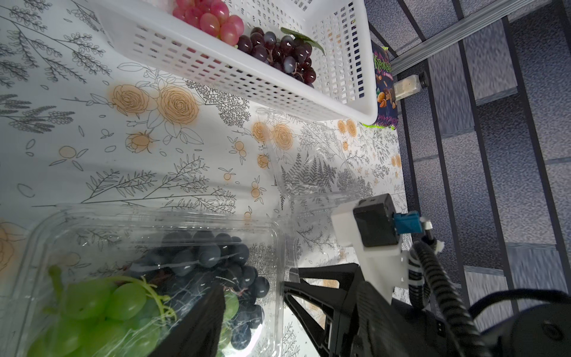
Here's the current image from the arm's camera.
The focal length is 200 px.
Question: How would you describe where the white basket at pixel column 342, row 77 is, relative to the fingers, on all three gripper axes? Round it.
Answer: Right by 9 centimetres, then up by 8 centimetres, then forward by 31 centimetres.

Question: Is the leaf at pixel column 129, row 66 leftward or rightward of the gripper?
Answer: Left.

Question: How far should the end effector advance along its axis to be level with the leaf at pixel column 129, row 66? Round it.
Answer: Around 16 centimetres.

